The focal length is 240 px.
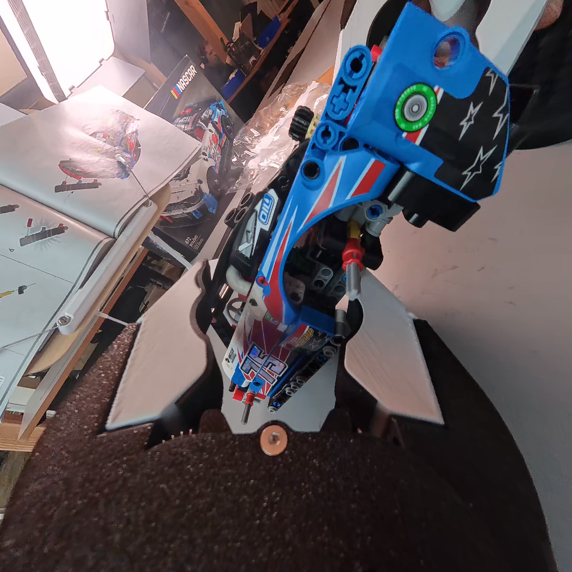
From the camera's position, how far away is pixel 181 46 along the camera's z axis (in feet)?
10.623

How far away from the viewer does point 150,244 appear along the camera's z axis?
1.931 ft

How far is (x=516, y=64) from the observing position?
8.17 inches

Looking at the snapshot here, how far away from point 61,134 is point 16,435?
2.428 metres

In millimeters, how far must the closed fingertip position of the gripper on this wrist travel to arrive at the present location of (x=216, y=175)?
584

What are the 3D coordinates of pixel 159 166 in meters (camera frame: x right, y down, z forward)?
(-0.210, -0.197, 0.398)

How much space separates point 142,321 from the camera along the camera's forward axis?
8.8 centimetres

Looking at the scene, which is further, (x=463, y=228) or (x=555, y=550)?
(x=463, y=228)

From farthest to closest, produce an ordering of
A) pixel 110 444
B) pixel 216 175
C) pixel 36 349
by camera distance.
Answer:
1. pixel 216 175
2. pixel 36 349
3. pixel 110 444

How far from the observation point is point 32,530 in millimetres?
43

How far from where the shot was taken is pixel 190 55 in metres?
3.220

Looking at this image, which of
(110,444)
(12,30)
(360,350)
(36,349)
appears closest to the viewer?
(110,444)

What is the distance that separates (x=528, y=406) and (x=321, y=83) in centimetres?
65.1

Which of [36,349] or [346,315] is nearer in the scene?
[346,315]

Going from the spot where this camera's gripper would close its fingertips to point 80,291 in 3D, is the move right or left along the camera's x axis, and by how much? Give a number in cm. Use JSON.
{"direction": "left", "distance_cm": 25.7}

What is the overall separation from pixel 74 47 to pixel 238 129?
0.339 m

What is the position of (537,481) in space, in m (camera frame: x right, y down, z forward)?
(0.114, 0.089, 0.109)

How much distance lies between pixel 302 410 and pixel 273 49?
416.8cm

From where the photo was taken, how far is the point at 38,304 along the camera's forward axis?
0.286 metres

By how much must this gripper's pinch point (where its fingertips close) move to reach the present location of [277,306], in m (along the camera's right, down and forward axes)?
(-0.004, 0.023, -0.053)

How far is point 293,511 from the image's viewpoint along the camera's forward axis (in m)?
0.042

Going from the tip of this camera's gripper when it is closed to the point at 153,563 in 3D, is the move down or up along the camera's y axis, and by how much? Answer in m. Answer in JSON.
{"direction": "down", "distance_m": 0.057}

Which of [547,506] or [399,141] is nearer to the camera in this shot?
[399,141]

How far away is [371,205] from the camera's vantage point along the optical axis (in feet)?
0.278

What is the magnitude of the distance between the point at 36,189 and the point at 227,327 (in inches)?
14.53

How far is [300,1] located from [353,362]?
16.168ft

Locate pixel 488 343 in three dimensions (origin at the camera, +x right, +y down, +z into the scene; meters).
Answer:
(0.122, 0.035, 0.145)
